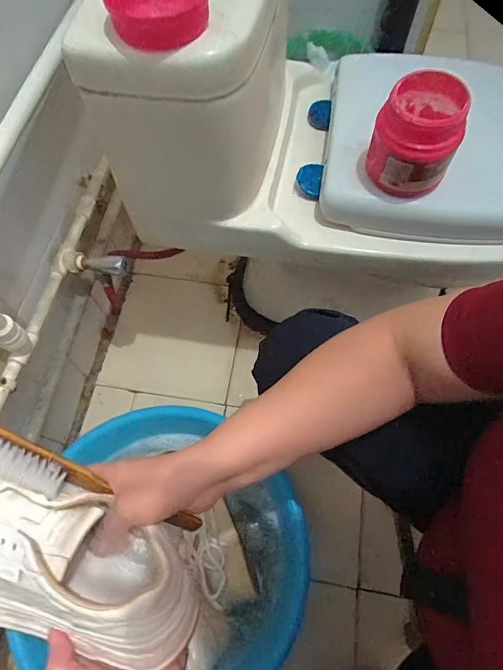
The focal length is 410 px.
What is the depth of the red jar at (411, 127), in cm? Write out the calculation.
Edges: (449, 72), (385, 194)
True span ≈ 16.8 cm
Apparent span = √((449 - 385)² + (194 - 72)²) = 138 px
Distance from the camera = focal length · true span / apparent span = 410 · 16.8 / 138 = 49.9 cm
